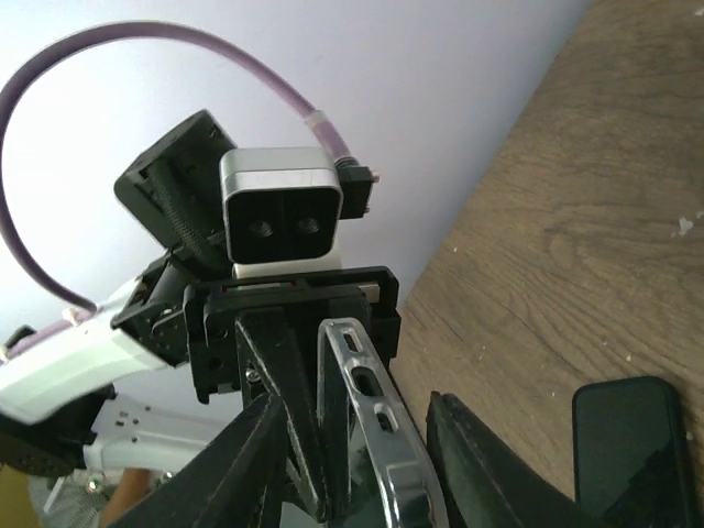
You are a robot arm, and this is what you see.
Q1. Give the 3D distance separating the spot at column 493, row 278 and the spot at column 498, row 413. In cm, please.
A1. around 16.9 cm

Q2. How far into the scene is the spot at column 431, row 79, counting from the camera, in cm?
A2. around 67.4 cm

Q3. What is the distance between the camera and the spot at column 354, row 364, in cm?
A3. around 10.8 cm

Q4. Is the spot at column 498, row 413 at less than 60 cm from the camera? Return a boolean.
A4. true

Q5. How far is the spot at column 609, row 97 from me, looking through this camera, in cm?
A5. around 48.5 cm

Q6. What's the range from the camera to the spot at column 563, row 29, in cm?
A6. around 68.3 cm

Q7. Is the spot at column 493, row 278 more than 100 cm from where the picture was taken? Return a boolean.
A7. false

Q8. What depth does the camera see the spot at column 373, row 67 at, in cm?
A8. around 65.3 cm

